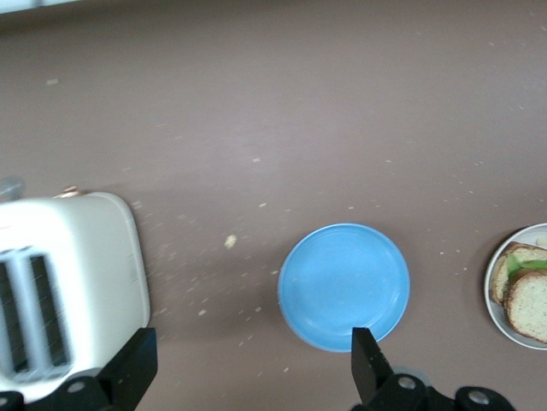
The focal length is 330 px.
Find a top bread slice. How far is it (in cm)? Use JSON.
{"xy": [523, 252], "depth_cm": 50.8}
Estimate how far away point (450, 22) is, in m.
0.501
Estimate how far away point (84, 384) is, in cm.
10.4
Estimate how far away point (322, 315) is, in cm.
52.2
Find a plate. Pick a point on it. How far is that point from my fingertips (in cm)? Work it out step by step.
Where the fingertips would meet: at (255, 334), depth ≈ 16.4 cm
Plate: at (344, 280), depth ≈ 52.0 cm
Ahead = object depth - fingertip depth = 52.0 - 16.4 = 35.6 cm
Right of the fingertips ≈ 11.8 cm
Down from the fingertips ≈ 4.9 cm
Total distance = √(ahead² + right² + down²) = √(35.6² + 11.8² + 4.9²) = 37.8 cm
